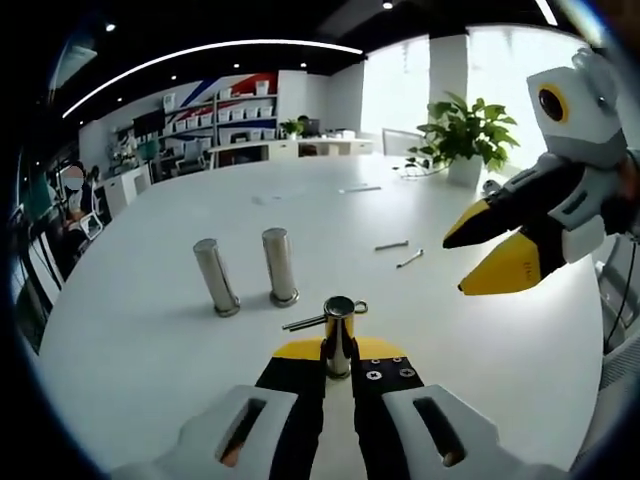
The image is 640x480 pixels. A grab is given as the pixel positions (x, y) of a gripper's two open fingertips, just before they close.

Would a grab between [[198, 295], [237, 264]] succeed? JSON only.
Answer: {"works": true}

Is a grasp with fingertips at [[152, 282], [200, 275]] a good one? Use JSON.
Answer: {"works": false, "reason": "finger_hits_object"}

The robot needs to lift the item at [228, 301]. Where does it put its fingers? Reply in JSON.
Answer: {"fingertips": [[192, 286], [239, 269]]}

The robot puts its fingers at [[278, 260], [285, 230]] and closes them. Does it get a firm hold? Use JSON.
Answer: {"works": false, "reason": "finger_hits_object"}

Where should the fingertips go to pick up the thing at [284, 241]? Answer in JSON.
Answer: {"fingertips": [[253, 271], [304, 264]]}

